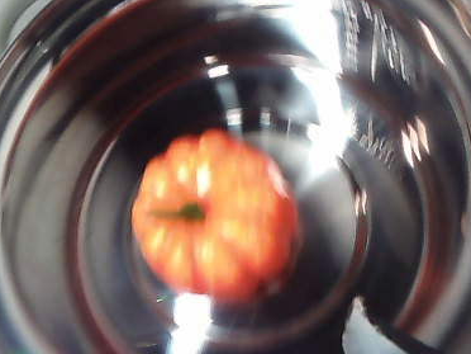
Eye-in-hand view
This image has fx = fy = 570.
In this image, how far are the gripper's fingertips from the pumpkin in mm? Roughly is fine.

120 millimetres.

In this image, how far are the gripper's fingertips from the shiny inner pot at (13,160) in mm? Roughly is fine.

162 millimetres.

